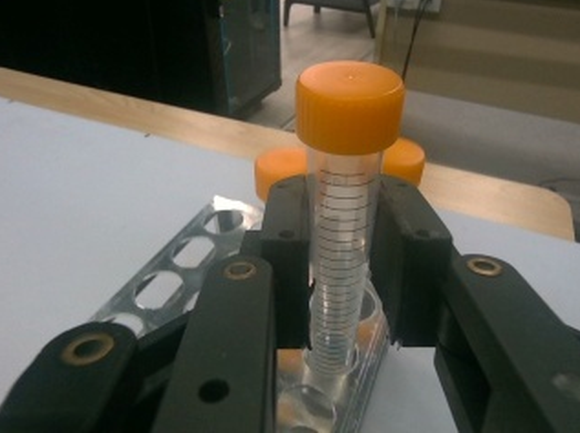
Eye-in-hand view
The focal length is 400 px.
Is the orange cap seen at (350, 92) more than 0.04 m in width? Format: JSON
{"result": false}
